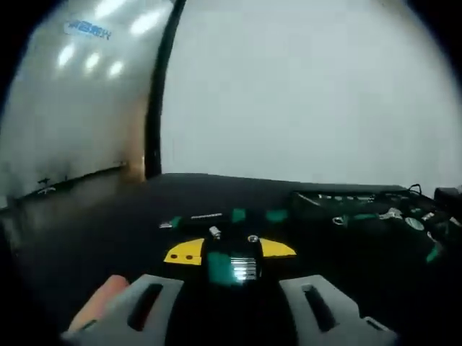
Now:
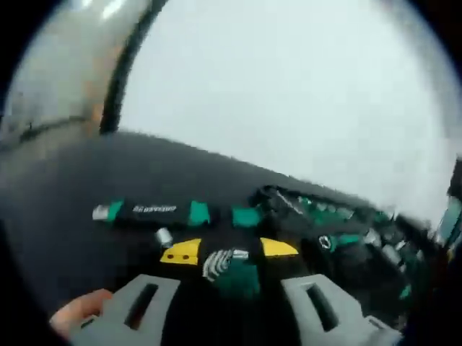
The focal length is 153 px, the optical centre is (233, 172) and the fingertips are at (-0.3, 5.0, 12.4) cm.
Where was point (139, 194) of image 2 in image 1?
[197, 209]
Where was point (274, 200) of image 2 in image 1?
[297, 199]
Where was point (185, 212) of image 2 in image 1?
[228, 216]
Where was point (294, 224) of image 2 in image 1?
[312, 212]
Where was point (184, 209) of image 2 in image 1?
[229, 214]
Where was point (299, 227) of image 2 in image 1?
[315, 213]
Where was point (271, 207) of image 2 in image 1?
[294, 205]
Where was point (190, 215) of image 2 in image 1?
[232, 217]
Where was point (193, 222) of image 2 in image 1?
[234, 221]
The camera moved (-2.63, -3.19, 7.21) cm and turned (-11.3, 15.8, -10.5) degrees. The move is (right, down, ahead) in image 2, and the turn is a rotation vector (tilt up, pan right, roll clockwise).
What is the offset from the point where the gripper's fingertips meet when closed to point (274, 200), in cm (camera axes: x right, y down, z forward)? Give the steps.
In image 1: (297, 199)
Lens distortion: too large to triangulate
Depth ≈ 21.8 cm
Right of the camera ≈ 6.0 cm
Down from the camera ≈ 4.1 cm
Offset = (right, down, depth) - fingertips = (6.0, 4.1, 21.8) - (-0.3, 5.0, 12.4) = (6.3, -0.9, 9.4) cm
Between the fingers? no
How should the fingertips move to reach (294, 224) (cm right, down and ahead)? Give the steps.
In image 1: (312, 212)
Lens distortion: too large to triangulate
Depth ≈ 17.0 cm
Right of the camera ≈ 7.5 cm
Down from the camera ≈ 6.4 cm
Offset = (right, down, depth) - fingertips = (7.5, 6.4, 17.0) - (-0.3, 5.0, 12.4) = (7.8, 1.4, 4.6) cm
Between the fingers? no
